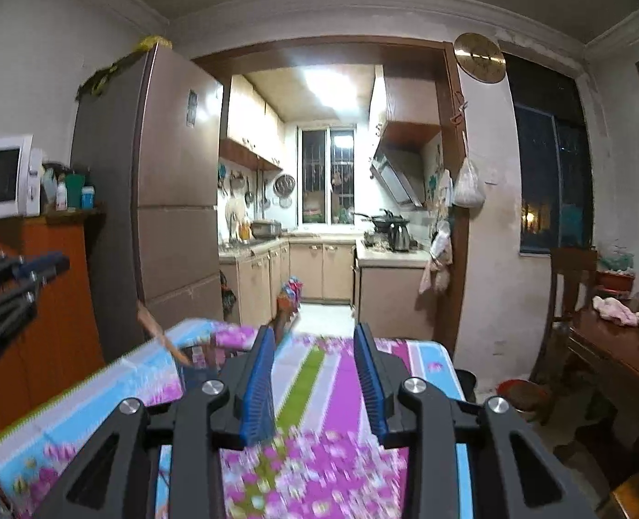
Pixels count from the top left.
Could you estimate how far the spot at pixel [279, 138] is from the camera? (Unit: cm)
324.1 centimetres
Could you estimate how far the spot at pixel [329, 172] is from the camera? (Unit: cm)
360.9 centimetres
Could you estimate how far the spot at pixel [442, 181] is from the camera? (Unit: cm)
146.9 centimetres
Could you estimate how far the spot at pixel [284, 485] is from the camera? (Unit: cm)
28.1 centimetres
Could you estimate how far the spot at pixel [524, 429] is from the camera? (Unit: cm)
5.1 centimetres
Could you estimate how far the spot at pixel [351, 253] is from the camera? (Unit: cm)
315.2 centimetres
